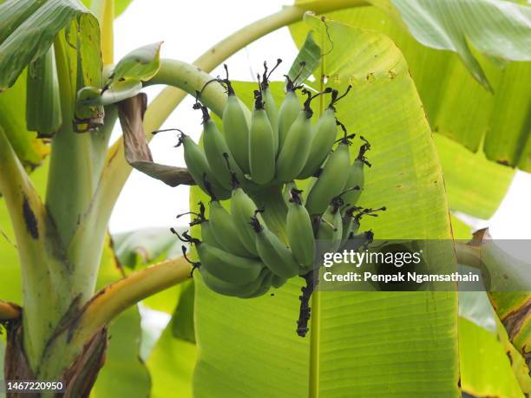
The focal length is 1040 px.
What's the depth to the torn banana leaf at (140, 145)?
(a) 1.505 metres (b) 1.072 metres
(a) 1.505 metres
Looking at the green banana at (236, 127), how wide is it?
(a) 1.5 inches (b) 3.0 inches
(a) 1.5 inches
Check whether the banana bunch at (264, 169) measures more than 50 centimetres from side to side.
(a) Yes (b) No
(b) No
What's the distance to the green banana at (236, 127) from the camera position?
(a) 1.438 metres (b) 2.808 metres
(a) 1.438 metres
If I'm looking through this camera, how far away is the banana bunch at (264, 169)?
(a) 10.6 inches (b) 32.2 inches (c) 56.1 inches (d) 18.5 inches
(c) 56.1 inches
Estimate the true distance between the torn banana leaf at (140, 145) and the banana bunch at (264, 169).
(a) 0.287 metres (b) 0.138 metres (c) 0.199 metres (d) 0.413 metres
(c) 0.199 metres
